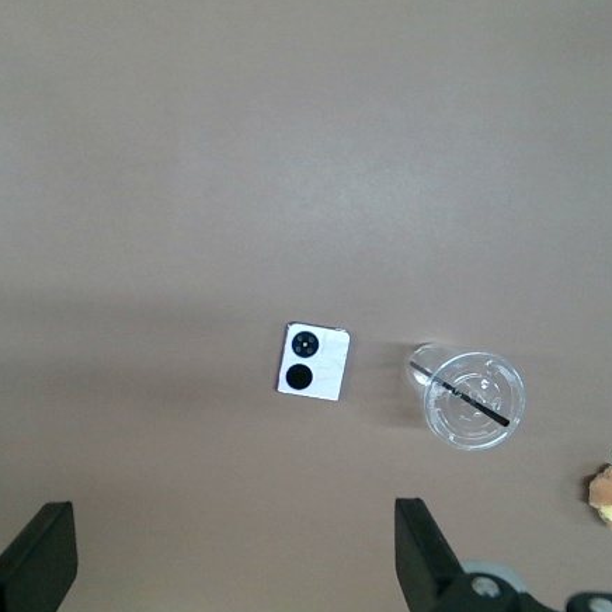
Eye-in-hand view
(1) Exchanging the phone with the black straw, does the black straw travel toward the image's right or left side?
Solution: left
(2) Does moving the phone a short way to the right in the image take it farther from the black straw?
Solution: no
